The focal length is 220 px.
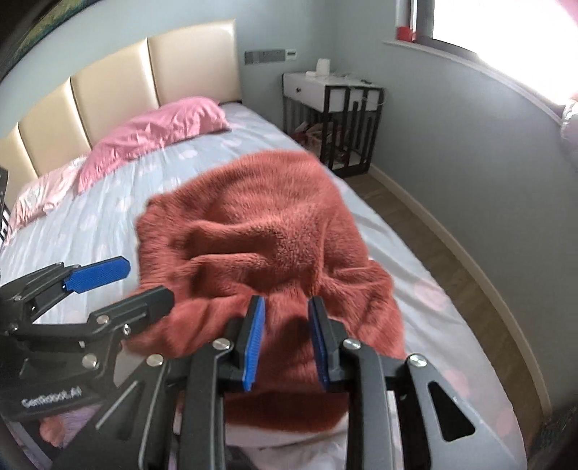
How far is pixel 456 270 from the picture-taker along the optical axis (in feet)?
3.12

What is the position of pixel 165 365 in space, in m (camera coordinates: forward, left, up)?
(0.063, 0.044, -0.044)

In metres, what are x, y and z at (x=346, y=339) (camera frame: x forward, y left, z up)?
(0.081, -0.023, -0.038)

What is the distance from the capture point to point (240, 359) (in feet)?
0.23

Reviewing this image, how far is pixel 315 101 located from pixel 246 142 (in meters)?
0.67

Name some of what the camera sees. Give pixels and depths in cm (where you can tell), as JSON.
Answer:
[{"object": "pink pillow", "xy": [158, 130], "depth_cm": 69.6}, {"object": "black-framed nightstand", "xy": [332, 104], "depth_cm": 98.8}, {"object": "cream headboard", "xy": [119, 90]}, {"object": "bed", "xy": [108, 217], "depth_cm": 42.4}]

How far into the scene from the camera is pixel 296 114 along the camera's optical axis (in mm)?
1413

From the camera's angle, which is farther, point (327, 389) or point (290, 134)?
point (290, 134)

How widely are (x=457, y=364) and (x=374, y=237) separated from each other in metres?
0.28

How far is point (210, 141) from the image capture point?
0.65 metres

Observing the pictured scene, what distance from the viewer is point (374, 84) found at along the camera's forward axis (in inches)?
40.73

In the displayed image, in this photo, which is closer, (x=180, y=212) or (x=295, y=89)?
(x=180, y=212)

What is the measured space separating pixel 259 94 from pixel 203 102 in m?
0.65

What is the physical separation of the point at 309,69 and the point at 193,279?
1.66 meters

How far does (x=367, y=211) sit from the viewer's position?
0.44 metres

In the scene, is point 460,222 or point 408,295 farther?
point 460,222

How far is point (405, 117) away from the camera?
3.308 ft

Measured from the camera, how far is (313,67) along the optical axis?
1210mm
